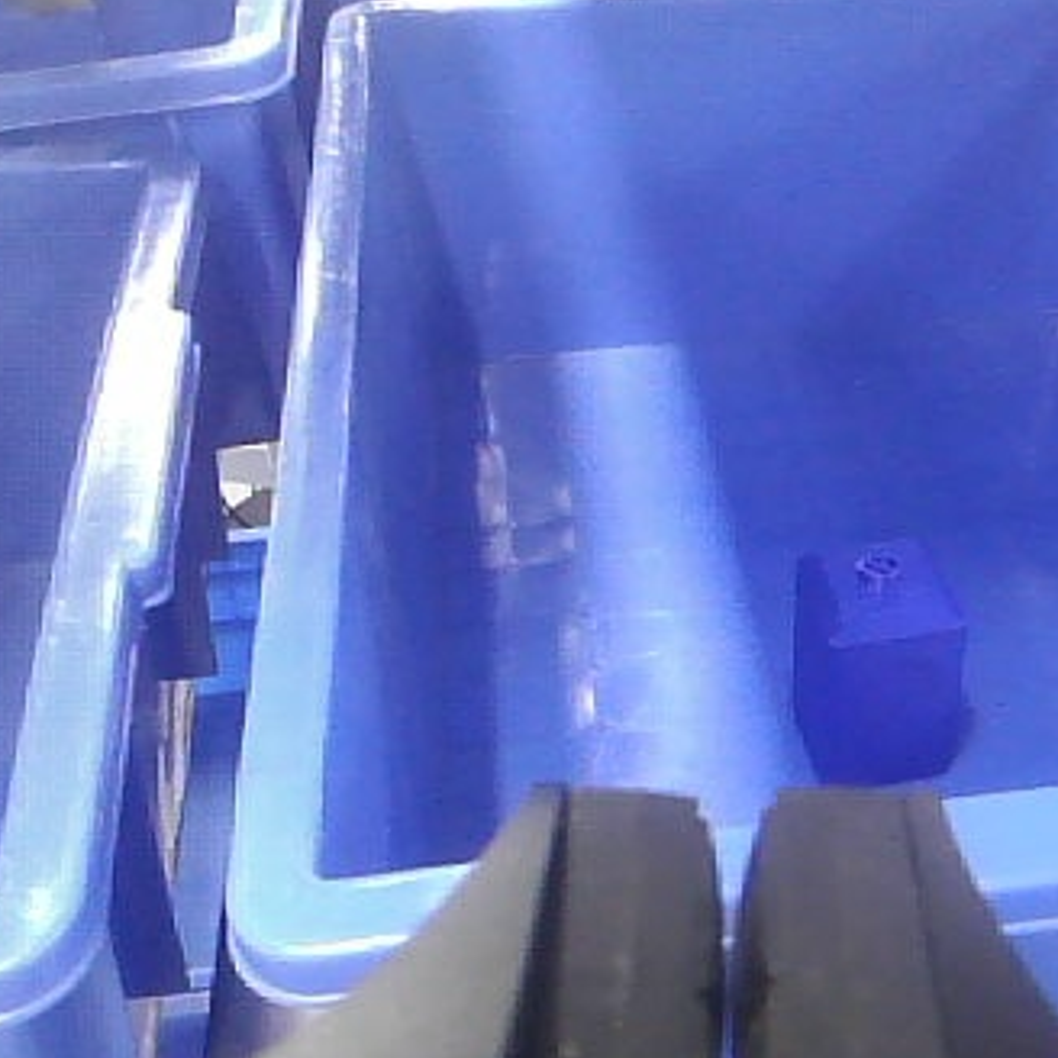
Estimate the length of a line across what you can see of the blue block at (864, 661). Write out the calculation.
True span ≈ 5.6 cm
Opposite edges: (795, 661), (962, 661)
Apparent span = 962 − 795 = 167 px
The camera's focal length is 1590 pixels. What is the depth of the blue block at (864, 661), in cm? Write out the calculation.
Depth = focal length × true span / apparent span = 1590 × 5.6 / 167 = 53.3 cm
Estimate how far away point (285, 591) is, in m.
0.37
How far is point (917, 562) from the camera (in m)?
0.52
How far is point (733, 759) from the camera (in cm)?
54.8
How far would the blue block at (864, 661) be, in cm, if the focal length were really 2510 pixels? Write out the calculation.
Depth = focal length × true span / apparent span = 2510 × 5.6 / 167 = 84.2 cm
